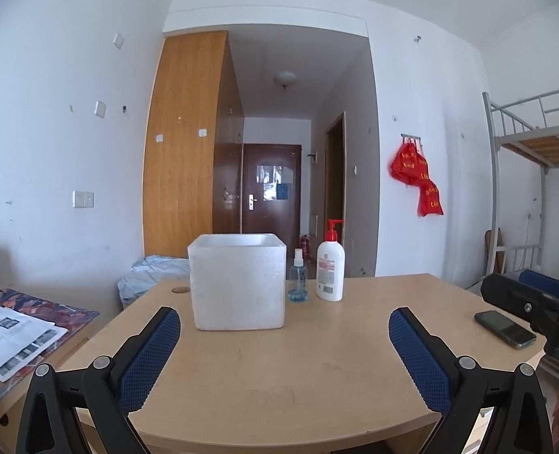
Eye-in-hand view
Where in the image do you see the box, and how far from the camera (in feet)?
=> column 238, row 282, 1.4 feet
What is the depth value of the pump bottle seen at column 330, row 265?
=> About 1.9 feet
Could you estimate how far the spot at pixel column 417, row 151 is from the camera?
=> About 5.8 feet
